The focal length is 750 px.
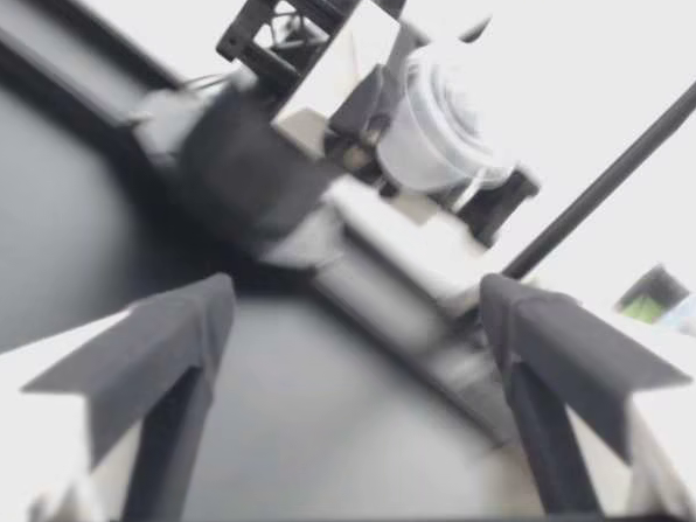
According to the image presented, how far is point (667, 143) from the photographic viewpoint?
28.68 inches

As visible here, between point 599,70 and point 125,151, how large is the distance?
576 mm

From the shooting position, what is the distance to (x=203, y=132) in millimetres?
532

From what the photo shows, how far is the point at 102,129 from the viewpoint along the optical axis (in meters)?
0.581

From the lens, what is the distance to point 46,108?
558mm

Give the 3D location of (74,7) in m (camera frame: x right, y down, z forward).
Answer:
(-0.254, -0.235, 0.698)

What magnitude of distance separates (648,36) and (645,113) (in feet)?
0.298

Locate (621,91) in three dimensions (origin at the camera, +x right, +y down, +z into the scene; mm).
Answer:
(330, -205, 885)

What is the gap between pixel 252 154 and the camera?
1.690ft

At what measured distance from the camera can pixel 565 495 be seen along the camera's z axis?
0.098 m

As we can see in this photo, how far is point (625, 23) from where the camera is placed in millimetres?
857

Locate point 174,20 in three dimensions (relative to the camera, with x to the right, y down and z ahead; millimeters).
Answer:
(-198, -276, 857)

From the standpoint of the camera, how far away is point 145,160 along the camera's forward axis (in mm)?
569

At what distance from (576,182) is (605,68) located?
0.143 m

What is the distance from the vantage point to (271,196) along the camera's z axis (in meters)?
0.532

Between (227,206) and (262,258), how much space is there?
0.058 m
